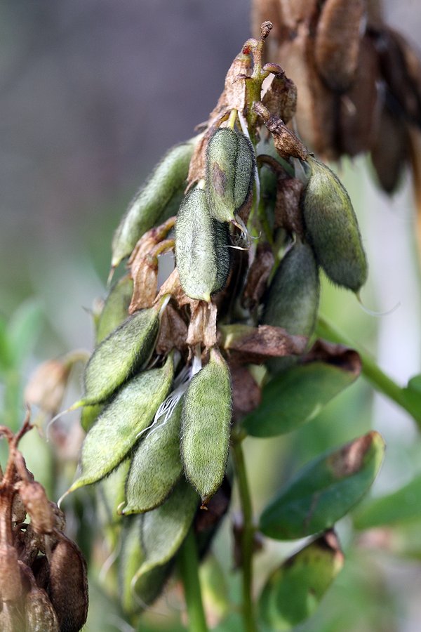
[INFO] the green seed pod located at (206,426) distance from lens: 15.2 cm
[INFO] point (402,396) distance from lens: 19.6 cm
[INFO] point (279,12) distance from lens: 22.1 cm
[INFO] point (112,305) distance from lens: 17.1 cm
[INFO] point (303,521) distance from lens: 18.7 cm
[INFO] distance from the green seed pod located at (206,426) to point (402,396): 5.3 cm
